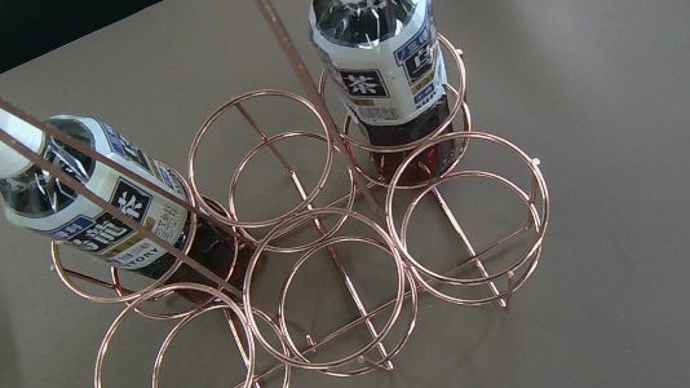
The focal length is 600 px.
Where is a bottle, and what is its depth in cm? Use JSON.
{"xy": [371, 16], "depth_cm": 27.5}
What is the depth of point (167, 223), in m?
0.33
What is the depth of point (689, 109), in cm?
44.6
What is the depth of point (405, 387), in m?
0.41
